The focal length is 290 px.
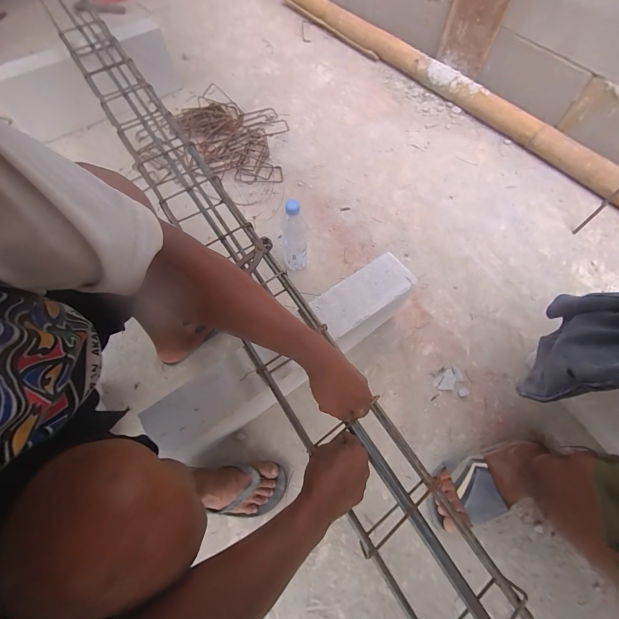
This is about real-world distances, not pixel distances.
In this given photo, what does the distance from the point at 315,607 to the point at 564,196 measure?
1.33m

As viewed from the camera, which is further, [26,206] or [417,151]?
[417,151]

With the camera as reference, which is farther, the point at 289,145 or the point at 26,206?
the point at 289,145

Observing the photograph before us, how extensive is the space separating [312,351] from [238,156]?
3.353ft

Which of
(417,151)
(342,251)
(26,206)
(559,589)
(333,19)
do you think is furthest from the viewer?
(333,19)

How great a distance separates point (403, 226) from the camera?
94.7 centimetres

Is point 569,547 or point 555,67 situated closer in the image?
point 569,547

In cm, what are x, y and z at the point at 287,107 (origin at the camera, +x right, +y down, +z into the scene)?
(-9.5, -87.8, 125.8)

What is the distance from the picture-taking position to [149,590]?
22.4cm

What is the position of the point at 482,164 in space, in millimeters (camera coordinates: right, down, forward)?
(634, -532, 1057)

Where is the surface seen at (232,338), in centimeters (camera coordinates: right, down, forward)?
(-21.1, 7.9, 78.8)

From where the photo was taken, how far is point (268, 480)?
62.8 centimetres

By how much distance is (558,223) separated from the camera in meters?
0.92

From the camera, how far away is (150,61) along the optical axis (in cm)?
129.6

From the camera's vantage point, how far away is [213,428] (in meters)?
0.51

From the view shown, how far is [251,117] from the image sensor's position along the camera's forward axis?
121.9 centimetres

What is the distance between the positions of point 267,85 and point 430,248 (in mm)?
1130

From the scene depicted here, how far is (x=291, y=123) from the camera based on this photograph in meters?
1.22

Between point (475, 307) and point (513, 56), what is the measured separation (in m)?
0.95

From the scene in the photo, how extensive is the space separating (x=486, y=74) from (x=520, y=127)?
28.7 centimetres

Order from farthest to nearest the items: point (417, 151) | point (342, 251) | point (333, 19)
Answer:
point (333, 19)
point (417, 151)
point (342, 251)

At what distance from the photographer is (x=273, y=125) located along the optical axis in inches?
47.37

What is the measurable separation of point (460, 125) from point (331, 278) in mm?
880
